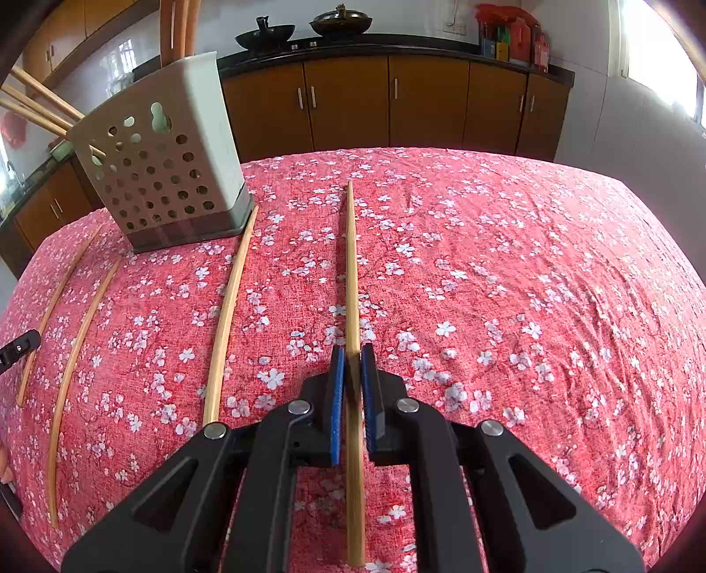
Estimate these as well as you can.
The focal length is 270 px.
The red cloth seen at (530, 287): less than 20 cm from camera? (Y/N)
Y.
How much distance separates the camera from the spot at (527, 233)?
Looks like 19.0 cm.
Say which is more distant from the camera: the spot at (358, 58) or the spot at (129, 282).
Probably the spot at (358, 58).
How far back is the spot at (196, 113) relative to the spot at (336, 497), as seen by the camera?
By about 3.4 cm.
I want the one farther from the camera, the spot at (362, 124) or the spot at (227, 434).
The spot at (362, 124), by depth.
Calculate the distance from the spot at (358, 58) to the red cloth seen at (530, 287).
My estimate is 123.6 cm.
